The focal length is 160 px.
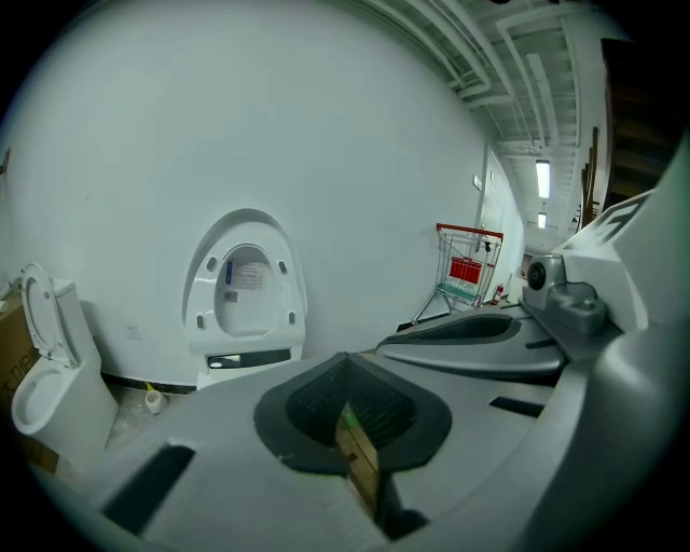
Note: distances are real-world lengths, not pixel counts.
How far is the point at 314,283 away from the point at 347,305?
25.2 cm

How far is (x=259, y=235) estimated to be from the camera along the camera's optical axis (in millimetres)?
560

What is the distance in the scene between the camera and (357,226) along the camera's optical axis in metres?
0.806

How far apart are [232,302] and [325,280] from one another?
1.392 ft

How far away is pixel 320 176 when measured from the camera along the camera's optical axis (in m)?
0.656

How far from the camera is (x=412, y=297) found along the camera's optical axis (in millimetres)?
1186

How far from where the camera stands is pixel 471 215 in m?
1.360

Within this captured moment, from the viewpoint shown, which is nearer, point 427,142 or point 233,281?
point 233,281

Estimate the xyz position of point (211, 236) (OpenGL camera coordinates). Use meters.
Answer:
(-0.450, 0.124, -0.456)

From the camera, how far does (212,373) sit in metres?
0.419

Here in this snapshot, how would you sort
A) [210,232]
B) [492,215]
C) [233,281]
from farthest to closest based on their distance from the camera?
[492,215] > [233,281] > [210,232]

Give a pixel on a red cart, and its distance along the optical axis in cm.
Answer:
[466, 267], 105.4 cm

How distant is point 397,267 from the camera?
1.017 meters

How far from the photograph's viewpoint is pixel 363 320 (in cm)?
101.1

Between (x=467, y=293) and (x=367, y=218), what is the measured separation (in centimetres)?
97.0

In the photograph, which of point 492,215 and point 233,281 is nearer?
point 233,281

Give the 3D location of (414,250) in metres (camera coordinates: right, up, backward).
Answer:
(0.469, 0.153, -1.053)

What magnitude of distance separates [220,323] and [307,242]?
0.485 metres
